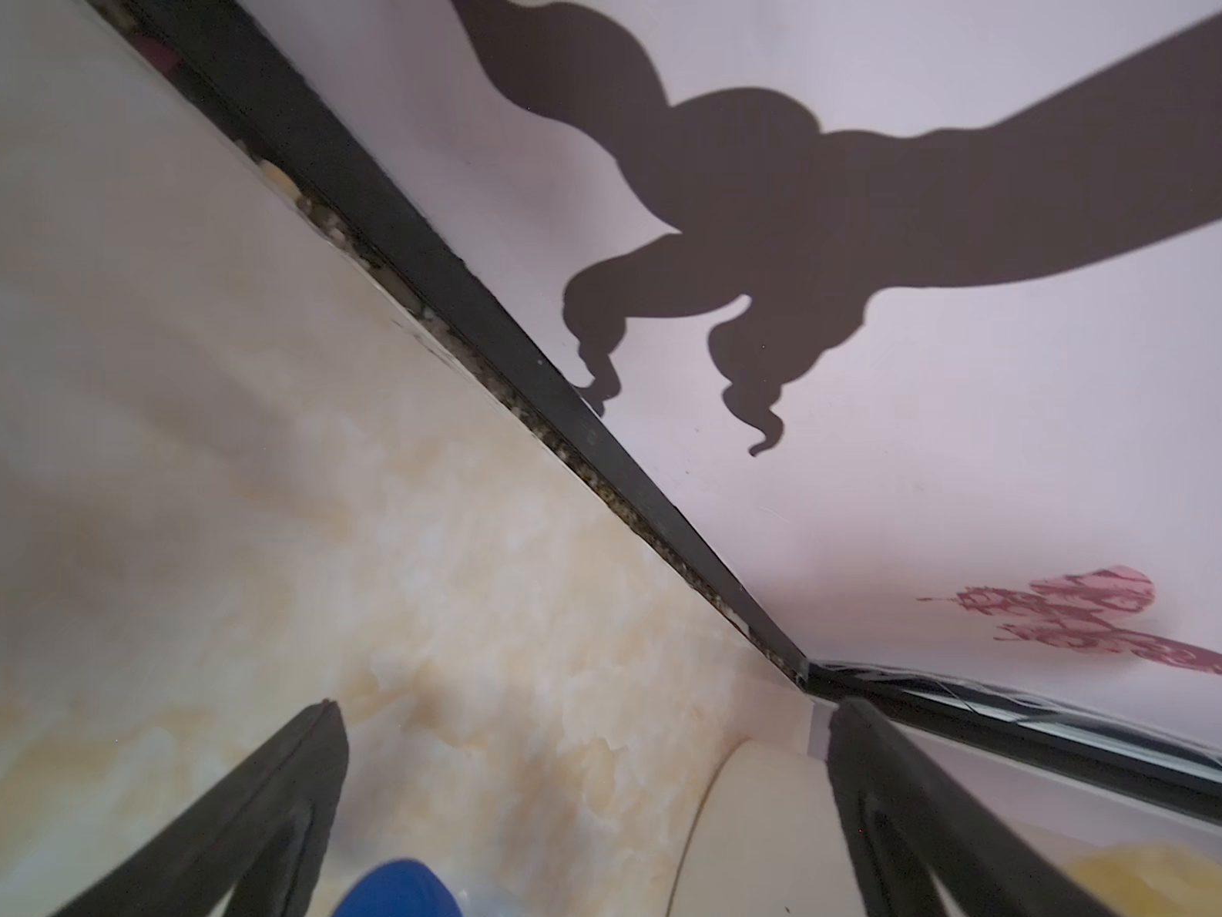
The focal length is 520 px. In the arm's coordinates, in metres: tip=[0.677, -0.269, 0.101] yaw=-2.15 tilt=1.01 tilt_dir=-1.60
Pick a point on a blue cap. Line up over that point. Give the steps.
Blue cap: pixel (403, 892)
Spot straight below the gripper: (339, 640)
Offset right in the image ≈ 0.001 m
Offset up in the image ≈ -0.052 m
Image right, in the arm's axes = (cos(yaw), sin(yaw)) = (cos(-2.15), sin(-2.15)) = (-0.547, -0.837)
Image up, in the arm's axes = (-sin(yaw), cos(yaw)) = (0.837, -0.547)
Move = offset right × image right + offset up × image up = 0.001 × (-0.547, -0.837) + (-0.052) × (0.837, -0.547) = (-0.044, 0.028) m
Target = tip + move = (0.677, -0.269) + (-0.044, 0.028) = (0.633, -0.241) m
Length of the move = √((-0.044)² + 0.028²) = 0.052 m
Lined up already (within 0.02 m)? 0.052 ≥ 0.02, so no
